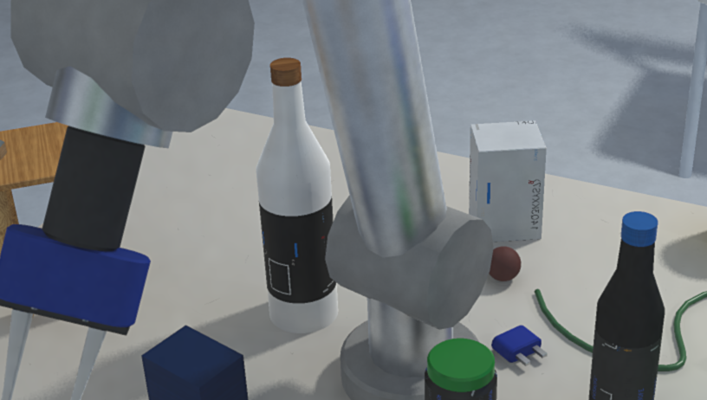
- Distance (the spot at pixel <313, 343>, the box at <508, 178>): 0.30 meters
- Distance (the spot at pixel <14, 191>, the jar at <460, 377>): 2.05 meters
- Distance (the charger at <518, 345>, the spot at pixel <582, 345>): 0.07 meters
- Distance (the spot at pixel <532, 207>, the spot at pixel <262, 190>): 0.36 meters
